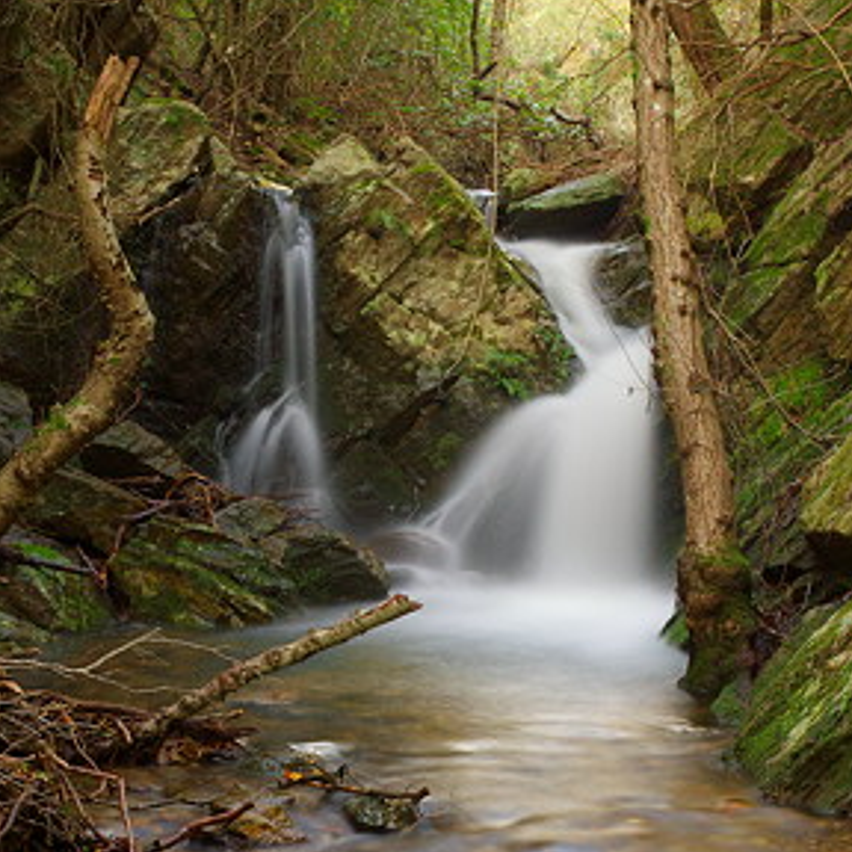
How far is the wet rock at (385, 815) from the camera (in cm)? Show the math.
Opposite edges: (341, 811), (418, 815)
Physical size ≈ 31.7 cm
Apparent size = sqrt((418 - 341)^2 + (815 - 811)^2) = 77 px
Focal length ≈ 1170 px
Depth = focal length * physical size / apparent size = 1170 * 31.7 / 77 = 481.7 cm
